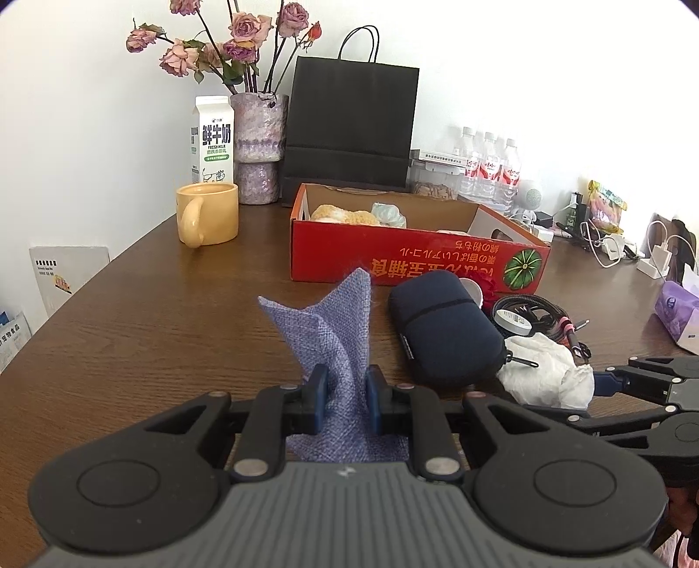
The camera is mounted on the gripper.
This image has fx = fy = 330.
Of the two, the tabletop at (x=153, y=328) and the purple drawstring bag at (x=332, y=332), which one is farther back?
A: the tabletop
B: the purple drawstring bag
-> A
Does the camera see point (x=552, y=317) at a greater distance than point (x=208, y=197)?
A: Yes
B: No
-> B
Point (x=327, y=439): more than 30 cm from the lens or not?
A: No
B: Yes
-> A
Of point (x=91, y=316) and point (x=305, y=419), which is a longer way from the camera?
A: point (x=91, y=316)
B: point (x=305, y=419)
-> A
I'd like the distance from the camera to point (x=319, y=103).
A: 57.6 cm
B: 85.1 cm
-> A
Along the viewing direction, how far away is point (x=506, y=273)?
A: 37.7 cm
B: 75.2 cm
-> A
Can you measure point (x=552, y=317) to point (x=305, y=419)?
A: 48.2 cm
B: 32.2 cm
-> B
